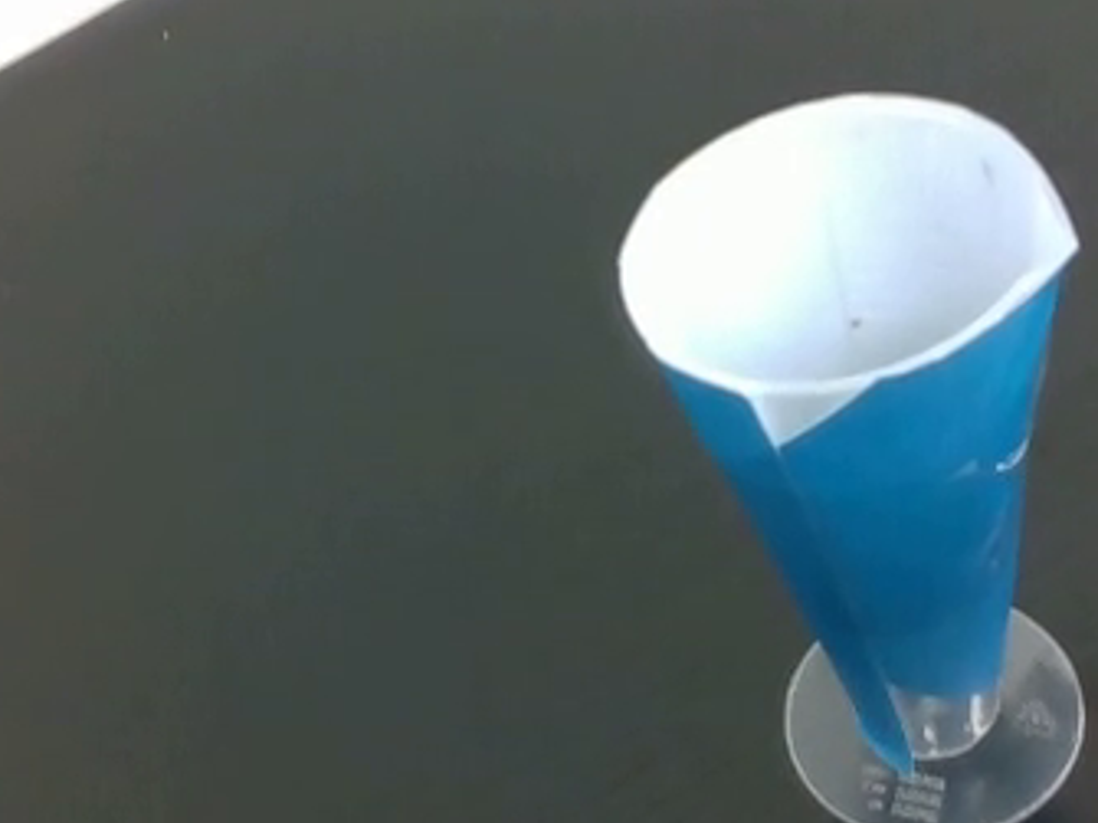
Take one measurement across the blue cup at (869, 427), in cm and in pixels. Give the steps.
True size ≈ 5.1 cm
Edges: (742, 499), (1051, 326)
Size in pixels = √((1051 − 742)² + (499 − 326)²) = 354 px
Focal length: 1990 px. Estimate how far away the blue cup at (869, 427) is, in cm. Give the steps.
Distance from the camera = focal length × true size ÷ size in pixels = 1990 × 5.1 ÷ 354 = 28.7 cm
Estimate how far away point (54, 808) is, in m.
0.407
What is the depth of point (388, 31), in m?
0.550
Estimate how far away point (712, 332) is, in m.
0.286
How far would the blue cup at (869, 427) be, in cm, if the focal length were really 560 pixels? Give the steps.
Distance from the camera = focal length × true size ÷ size in pixels = 560 × 5.1 ÷ 354 = 8.1 cm
